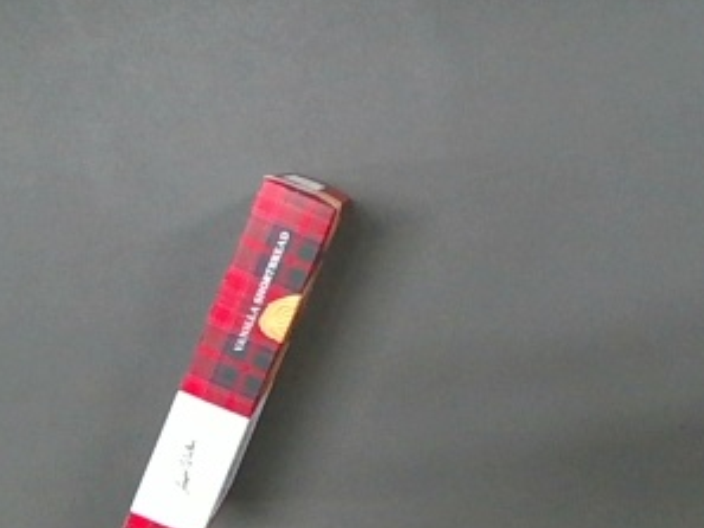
### From this vantage point, how far off is the spot at pixel (420, 169), in inches? Round it. Reply in plain English.
It's 22 inches away.

### I'd like the distance from the camera to the spot at pixel (610, 522). Use inches. Round it. Reply in plain English.
Roughly 23 inches.

### Depth estimate for the spot at pixel (36, 275), please. Use inches. Round it. Reply in plain English.
Somewhere near 23 inches.

### Is the spot at pixel (662, 79) less than 50 inches from the camera?
yes

### Taking depth into account, what's the distance between the spot at pixel (610, 522) and the spot at pixel (36, 275), in inches? Round it. Reply in plain English.
Around 15 inches.

### How long would a straight line from the spot at pixel (662, 79) to the spot at pixel (160, 43) be, in inches? Round it. Reply in plain English.
Estimated: 12 inches.

### What's the distance from my viewpoint to the spot at pixel (110, 100), in inches? Round it. Reply in plain English.
That's 22 inches.

### What's the as-the-crow-flies distance from the spot at pixel (420, 169) to the spot at pixel (605, 526), in inches? Round it. Reply in plain English.
It comes to 10 inches.

